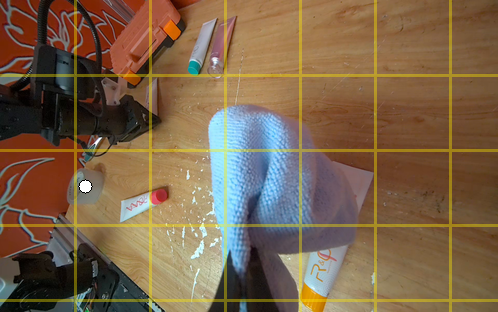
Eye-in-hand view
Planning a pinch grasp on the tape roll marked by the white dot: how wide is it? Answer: around 0.10 m
